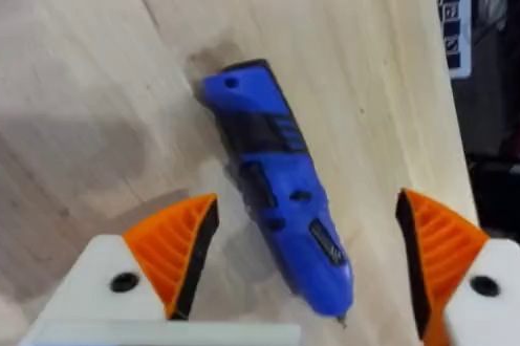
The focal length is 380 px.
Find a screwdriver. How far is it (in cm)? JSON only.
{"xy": [280, 184], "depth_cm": 23.7}
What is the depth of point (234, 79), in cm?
21.2
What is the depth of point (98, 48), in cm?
18.6
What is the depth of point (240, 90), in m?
0.212
